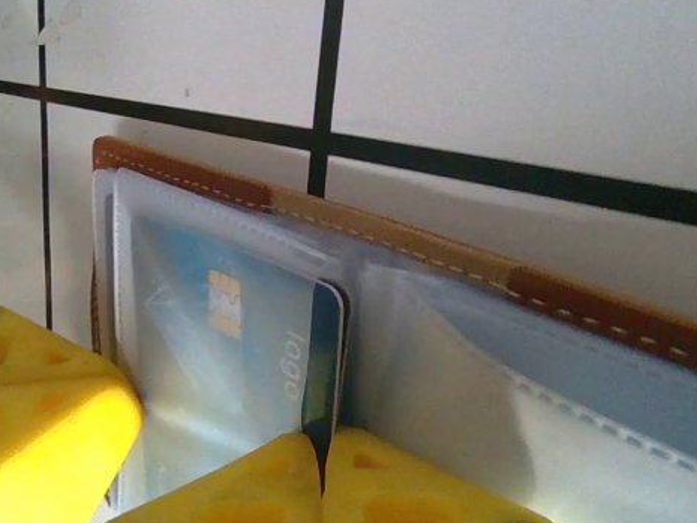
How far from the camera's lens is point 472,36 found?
81 mm

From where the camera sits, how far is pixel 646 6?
69 mm

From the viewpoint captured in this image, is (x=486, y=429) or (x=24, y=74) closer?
(x=486, y=429)

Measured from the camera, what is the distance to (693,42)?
6.7 cm

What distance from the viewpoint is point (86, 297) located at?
15.8 cm

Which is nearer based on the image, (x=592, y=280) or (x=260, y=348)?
(x=592, y=280)

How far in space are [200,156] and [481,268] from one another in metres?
0.07

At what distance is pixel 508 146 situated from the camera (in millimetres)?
81

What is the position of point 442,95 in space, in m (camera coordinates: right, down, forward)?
(0.013, -0.024, 0.085)

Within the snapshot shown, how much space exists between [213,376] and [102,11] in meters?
0.09

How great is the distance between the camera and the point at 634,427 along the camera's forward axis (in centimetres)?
7.3

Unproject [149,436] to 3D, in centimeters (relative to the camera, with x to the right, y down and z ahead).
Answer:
(-4.4, 3.8, 12.7)

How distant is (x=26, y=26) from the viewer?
155 mm

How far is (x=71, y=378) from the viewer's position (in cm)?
11.5

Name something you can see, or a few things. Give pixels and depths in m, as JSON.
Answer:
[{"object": "credit card", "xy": [221, 334], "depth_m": 0.105}]

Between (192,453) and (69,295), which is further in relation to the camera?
(69,295)

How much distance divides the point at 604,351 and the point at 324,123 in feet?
0.18

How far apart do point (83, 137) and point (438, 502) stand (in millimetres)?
124
